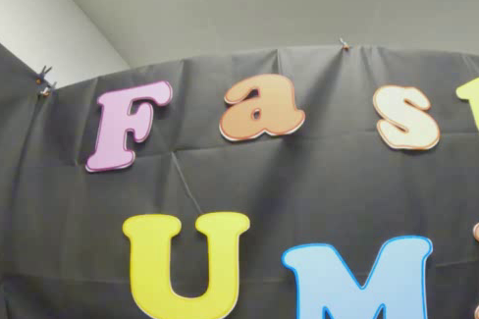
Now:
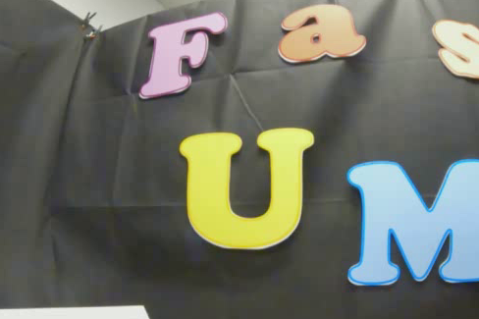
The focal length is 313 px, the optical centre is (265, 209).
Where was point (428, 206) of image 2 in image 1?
[361, 284]
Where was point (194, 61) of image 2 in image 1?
[139, 135]
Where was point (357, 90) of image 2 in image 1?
[295, 170]
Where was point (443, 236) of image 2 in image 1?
[376, 310]
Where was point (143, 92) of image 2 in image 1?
[89, 165]
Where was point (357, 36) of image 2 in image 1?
[297, 111]
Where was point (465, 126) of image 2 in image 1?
[400, 201]
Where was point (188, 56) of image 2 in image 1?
[133, 129]
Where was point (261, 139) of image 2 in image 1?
[199, 223]
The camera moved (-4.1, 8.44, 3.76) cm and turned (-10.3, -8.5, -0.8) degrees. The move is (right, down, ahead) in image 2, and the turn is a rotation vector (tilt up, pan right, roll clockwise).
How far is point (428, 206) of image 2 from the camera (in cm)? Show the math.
Same point in image 1: (361, 284)
Lens distortion: too large to triangulate
Estimated depth ≈ 65.0 cm
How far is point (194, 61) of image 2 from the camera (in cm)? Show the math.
Same point in image 1: (139, 135)
Lens distortion: too large to triangulate
Estimated depth ≈ 85.2 cm
